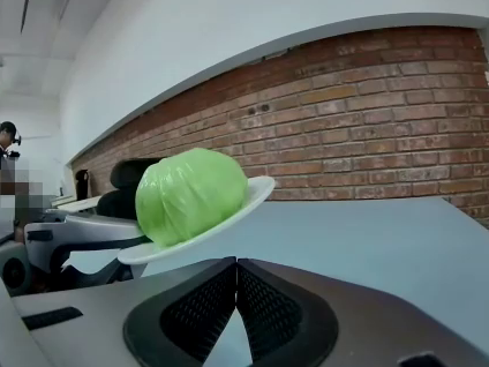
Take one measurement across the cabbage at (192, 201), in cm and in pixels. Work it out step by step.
True span ~ 5.4 cm
Opposite edges: (170, 157), (208, 231)
Apparent span = sqrt((208 - 170)**2 + (231 - 157)**2) = 83 px
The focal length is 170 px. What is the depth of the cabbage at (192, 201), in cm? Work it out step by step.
Depth = focal length * true span / apparent span = 170 * 5.4 / 83 = 11.1 cm
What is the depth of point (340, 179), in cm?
63.7
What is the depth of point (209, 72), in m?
0.767
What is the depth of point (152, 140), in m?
1.215
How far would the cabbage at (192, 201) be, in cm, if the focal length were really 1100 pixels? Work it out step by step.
Depth = focal length * true span / apparent span = 1100 * 5.4 / 83 = 71.6 cm
